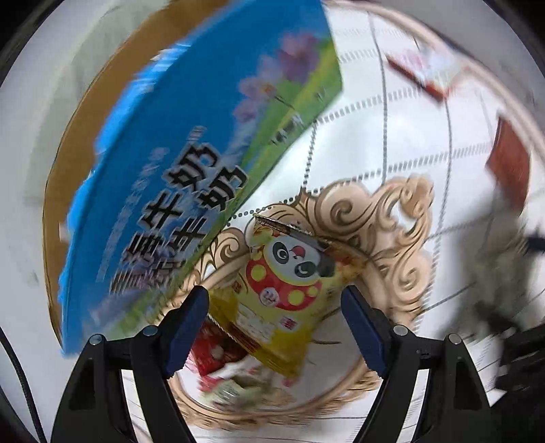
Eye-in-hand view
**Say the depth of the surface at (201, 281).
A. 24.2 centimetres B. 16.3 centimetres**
B.

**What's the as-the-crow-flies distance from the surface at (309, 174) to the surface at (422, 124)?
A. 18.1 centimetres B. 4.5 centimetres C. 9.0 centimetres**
C.

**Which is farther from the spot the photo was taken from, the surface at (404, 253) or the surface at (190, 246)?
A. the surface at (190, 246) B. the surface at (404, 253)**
A.

